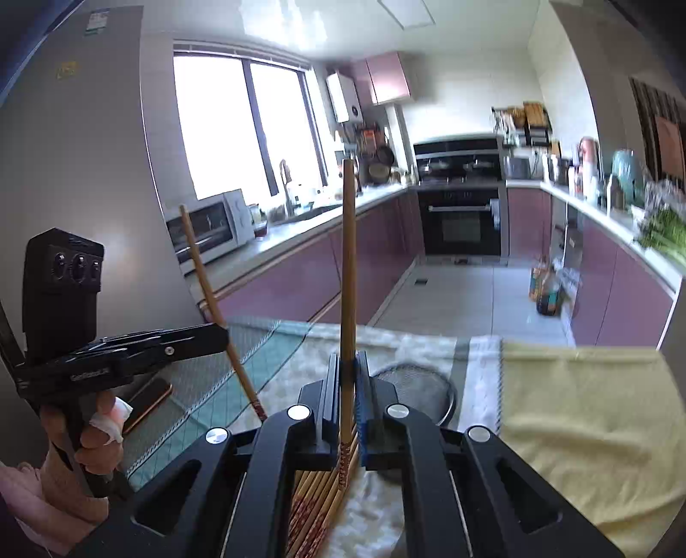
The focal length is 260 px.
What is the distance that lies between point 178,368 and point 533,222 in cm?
252.9

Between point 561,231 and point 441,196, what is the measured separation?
110.9cm

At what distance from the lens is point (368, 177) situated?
2.623 meters

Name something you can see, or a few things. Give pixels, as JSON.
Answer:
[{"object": "black mesh cup", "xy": [422, 386]}]

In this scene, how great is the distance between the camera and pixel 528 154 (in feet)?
6.139

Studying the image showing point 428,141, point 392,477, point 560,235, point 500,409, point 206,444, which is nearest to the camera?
point 206,444

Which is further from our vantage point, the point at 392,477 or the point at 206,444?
the point at 392,477

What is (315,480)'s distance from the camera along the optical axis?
23.4cm

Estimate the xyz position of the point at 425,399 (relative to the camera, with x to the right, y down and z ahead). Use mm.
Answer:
(103, 131, 309)

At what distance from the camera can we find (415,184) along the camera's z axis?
7.353ft

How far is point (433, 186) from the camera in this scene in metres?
2.122

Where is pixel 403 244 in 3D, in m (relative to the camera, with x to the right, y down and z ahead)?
(0.516, -0.462, 2.259)

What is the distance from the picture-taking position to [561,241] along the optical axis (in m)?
1.397

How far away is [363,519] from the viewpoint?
7.35 inches

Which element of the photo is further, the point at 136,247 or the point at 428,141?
the point at 428,141

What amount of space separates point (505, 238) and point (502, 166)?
710 millimetres

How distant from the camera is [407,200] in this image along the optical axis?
7.514ft

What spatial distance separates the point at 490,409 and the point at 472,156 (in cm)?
254.1
